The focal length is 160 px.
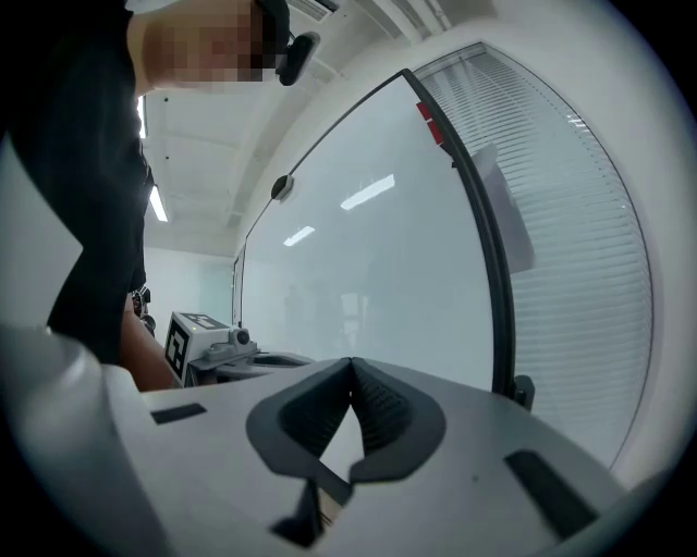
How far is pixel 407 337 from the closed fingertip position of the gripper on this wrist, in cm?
11.9

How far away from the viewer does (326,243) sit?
0.33m

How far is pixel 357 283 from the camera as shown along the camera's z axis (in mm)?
260

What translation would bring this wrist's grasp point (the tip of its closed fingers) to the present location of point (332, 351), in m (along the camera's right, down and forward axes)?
(-0.025, 0.085, 0.181)

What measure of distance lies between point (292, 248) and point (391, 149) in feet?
1.12

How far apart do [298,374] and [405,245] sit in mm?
187

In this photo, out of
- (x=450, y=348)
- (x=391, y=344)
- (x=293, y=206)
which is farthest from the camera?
(x=293, y=206)

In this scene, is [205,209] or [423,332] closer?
[423,332]

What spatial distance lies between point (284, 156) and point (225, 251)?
3242mm

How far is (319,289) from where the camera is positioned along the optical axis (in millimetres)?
332

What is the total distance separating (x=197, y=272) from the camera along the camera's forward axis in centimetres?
333.9

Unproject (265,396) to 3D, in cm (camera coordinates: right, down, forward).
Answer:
(-3.4, 4.8, 5.3)

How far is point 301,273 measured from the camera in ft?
1.29

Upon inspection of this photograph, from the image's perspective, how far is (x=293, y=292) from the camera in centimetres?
41.7

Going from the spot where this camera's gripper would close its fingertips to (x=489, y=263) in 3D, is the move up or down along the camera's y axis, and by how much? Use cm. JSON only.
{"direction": "up", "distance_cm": 6.6}

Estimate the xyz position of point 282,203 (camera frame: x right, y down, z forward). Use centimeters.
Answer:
(-24.6, -26.9, 54.9)

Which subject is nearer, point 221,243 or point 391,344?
point 391,344

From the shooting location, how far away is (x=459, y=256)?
0.16 metres

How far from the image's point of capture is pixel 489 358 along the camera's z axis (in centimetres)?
12.5

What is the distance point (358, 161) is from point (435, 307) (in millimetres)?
293

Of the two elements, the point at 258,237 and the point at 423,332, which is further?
the point at 258,237

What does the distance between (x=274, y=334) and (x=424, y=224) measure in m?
0.53

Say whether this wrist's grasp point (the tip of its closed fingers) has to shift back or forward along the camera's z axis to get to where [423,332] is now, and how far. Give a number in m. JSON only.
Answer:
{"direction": "forward", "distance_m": 0.073}

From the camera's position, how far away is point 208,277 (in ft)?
11.27

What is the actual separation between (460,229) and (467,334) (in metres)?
0.11

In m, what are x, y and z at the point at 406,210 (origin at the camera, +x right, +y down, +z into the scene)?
(0.077, -0.091, 0.207)

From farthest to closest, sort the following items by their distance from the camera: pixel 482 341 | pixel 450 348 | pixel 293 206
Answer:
pixel 293 206, pixel 450 348, pixel 482 341
